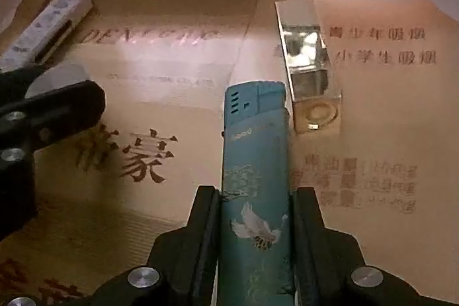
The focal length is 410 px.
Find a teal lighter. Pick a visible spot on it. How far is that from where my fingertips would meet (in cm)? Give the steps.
Where the fingertips would meet: at (262, 205), depth: about 12.9 cm
Teal lighter: at (257, 289), depth: about 10.3 cm
Ahead = object depth - fingertip depth = 10.3 - 12.9 = -2.6 cm
Right of the fingertips: about -0.2 cm
Down from the fingertips: about 1.7 cm
Distance = sqrt(ahead^2 + right^2 + down^2) = sqrt((-2.6)^2 + (-0.2)^2 + 1.7^2) = 3.1 cm
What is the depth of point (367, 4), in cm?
19.6
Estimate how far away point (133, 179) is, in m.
0.155
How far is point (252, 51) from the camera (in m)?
0.188
